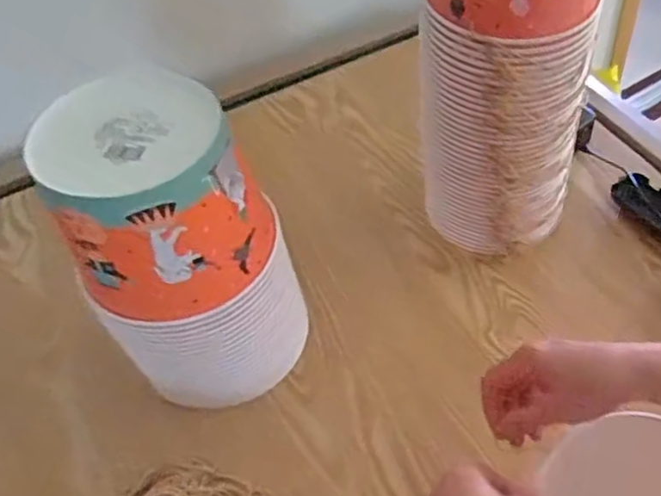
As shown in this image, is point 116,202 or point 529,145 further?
point 529,145

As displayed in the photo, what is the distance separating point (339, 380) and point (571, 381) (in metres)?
0.28

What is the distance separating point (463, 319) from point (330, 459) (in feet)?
0.63

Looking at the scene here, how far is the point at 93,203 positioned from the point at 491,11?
0.32m

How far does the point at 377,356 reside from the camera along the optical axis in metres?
0.68

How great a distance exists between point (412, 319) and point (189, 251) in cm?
27.5

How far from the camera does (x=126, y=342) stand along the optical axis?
0.65 m

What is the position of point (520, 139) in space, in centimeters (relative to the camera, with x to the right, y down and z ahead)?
(17.5, -10.1, 58.0)

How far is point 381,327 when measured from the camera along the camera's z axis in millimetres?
694

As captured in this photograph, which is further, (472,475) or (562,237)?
(562,237)

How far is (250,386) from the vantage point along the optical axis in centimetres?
67.0

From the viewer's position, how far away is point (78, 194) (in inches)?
18.22

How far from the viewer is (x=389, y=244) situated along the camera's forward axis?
75.3cm

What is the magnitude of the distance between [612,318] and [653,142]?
0.972ft

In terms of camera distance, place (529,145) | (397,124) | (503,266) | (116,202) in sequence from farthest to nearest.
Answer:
(397,124) → (503,266) → (529,145) → (116,202)

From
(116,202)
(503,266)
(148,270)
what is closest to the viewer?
(116,202)

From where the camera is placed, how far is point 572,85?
54.7 centimetres

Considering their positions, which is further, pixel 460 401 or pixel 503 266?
pixel 503 266

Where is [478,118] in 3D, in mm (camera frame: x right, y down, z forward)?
(135, -118, 576)

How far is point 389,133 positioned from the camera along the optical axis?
0.83 meters

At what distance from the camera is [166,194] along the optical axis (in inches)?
18.40

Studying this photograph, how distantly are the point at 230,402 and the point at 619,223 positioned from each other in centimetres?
46.4

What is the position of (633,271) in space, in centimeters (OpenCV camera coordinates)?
(34.3, 2.8, 69.2)
